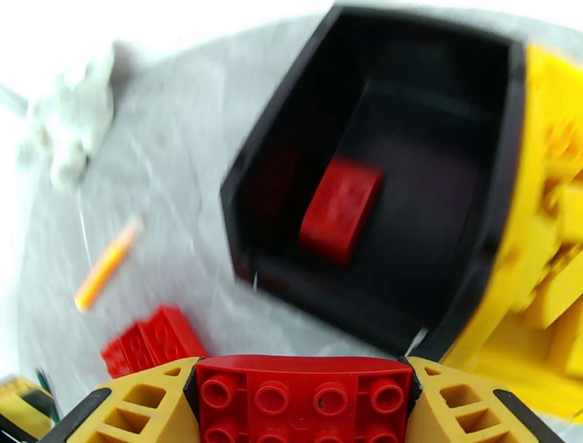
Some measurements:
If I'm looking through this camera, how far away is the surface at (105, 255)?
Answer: 10.7 inches
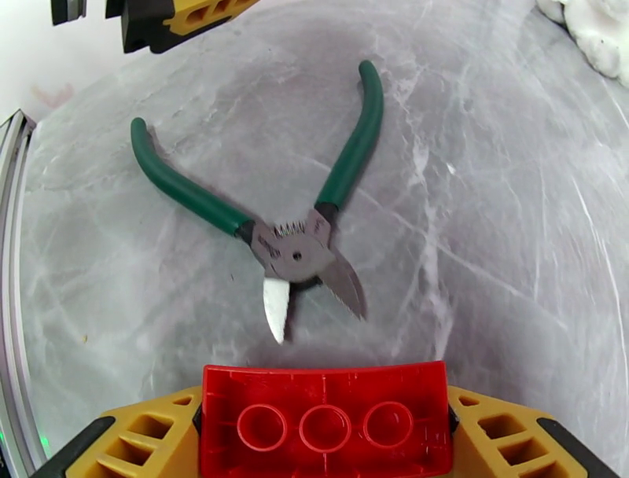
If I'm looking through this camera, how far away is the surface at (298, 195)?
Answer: 5.3 inches
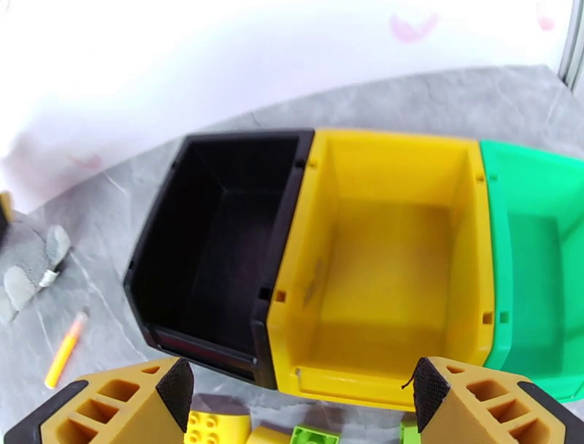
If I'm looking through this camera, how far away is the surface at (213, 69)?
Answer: 12.1 inches
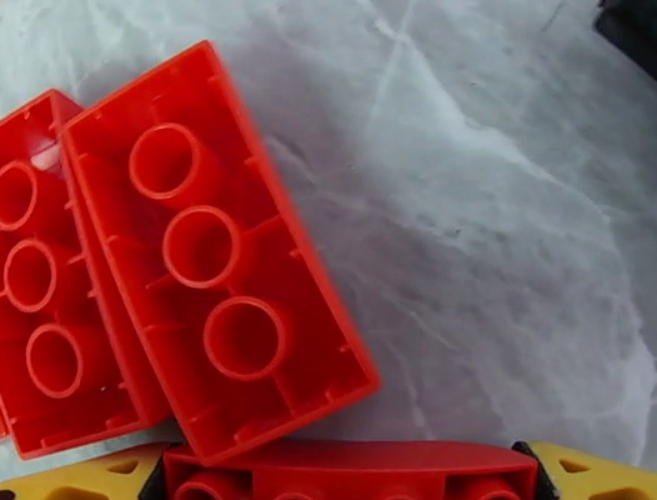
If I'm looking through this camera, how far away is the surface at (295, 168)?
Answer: 4.1 inches
